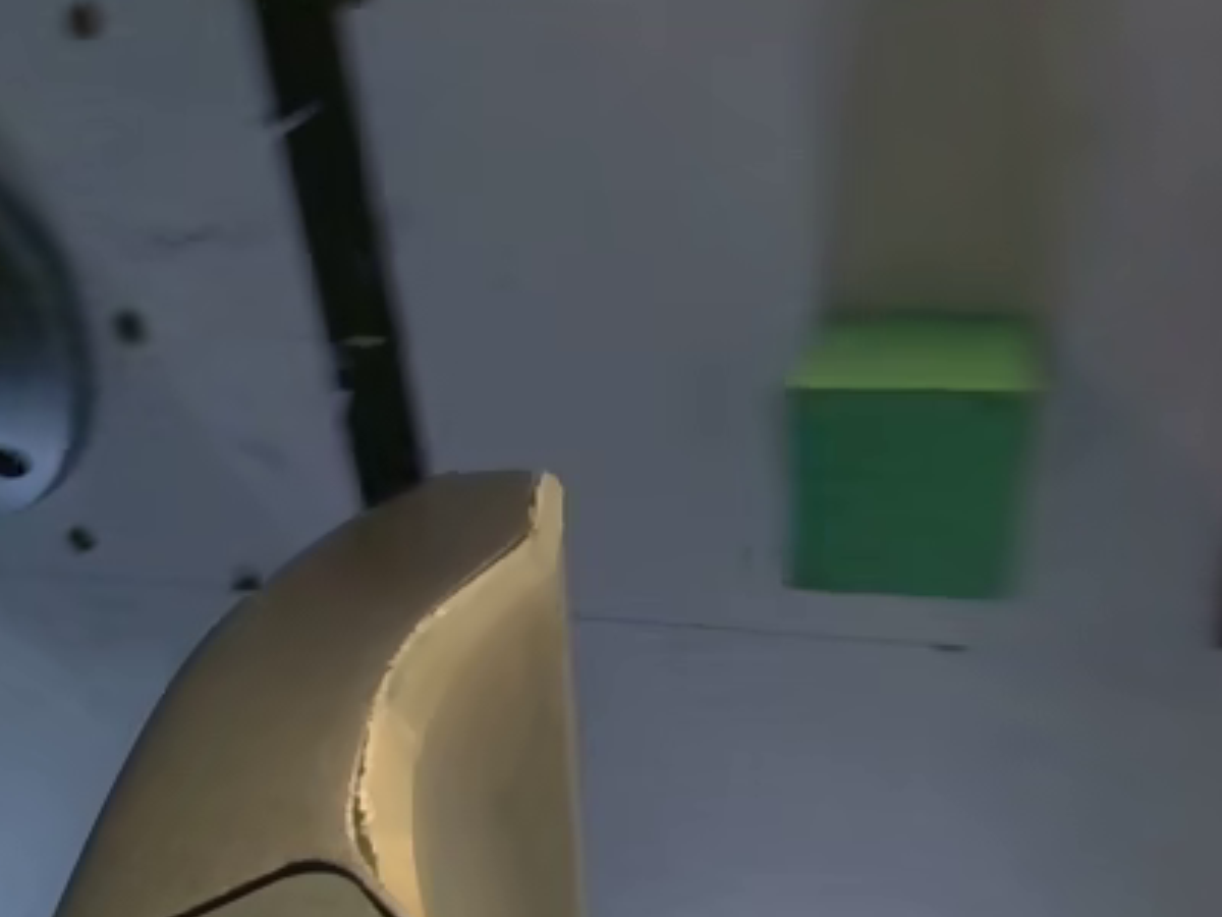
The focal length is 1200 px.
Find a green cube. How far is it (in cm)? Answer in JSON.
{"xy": [905, 405], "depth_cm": 19.5}
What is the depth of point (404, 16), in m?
0.228
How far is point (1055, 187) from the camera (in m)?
0.208
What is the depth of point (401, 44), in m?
0.231
